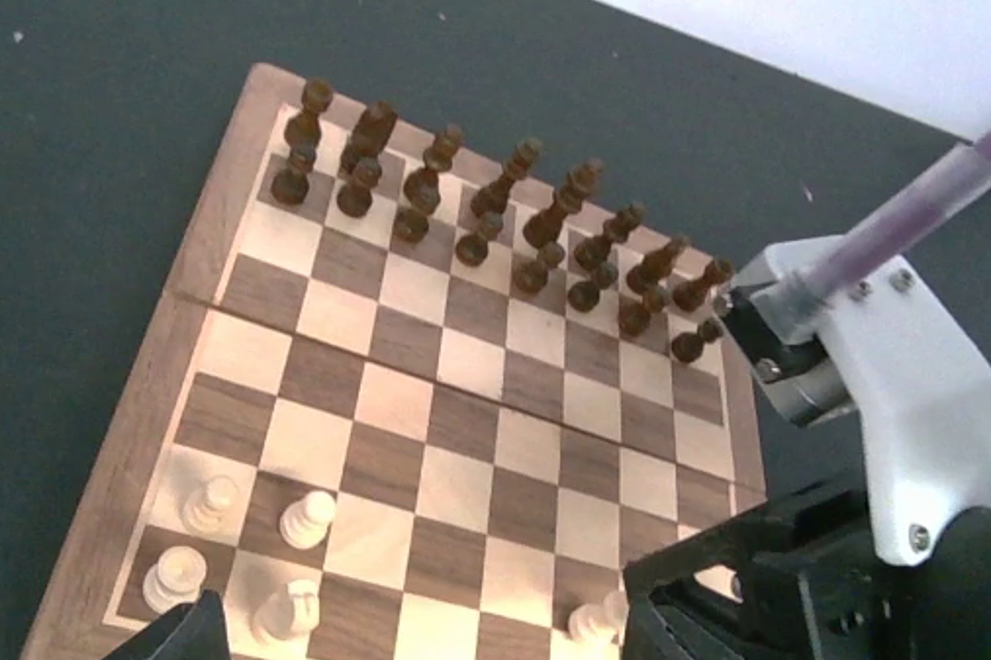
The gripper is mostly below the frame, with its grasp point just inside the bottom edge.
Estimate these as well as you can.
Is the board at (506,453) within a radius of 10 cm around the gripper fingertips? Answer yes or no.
No.

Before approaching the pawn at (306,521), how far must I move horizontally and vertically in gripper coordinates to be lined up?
Left: 4.1 cm, then down: 7.9 cm.

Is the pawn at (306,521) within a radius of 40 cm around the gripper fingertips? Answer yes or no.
Yes.

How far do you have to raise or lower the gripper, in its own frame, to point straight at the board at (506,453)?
Down: 9.4 cm.

